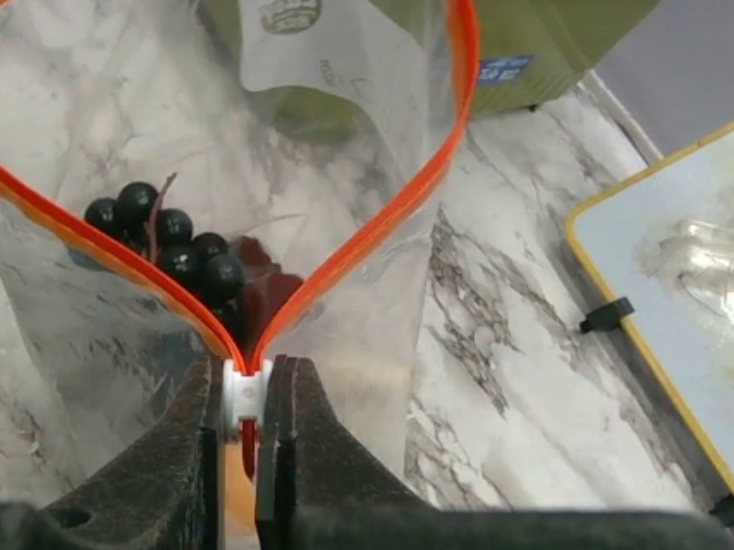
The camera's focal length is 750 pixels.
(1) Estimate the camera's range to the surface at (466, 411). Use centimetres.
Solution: Close to 47cm.
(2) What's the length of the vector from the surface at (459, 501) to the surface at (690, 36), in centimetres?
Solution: Roughly 53cm in a straight line.
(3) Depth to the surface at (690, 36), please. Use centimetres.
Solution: I'd say 73cm.
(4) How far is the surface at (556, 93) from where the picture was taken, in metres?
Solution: Depth: 0.68m.
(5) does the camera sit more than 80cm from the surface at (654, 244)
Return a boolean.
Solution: false
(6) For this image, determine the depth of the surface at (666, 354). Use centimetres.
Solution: Depth: 53cm.
